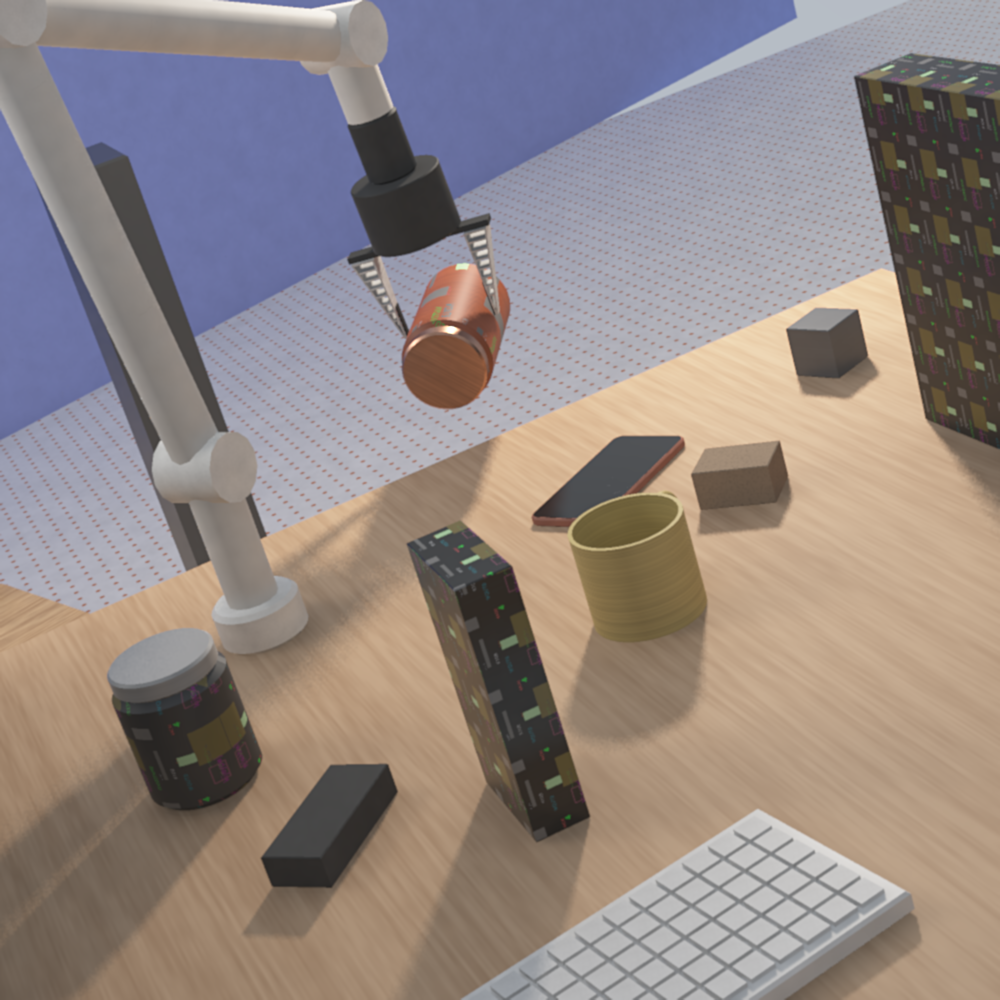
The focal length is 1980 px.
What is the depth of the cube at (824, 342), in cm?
171.2
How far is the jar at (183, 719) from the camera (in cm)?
137.2
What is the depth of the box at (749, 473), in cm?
154.2
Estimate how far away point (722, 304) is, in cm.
460.2
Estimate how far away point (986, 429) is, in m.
1.519
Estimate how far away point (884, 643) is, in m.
1.307
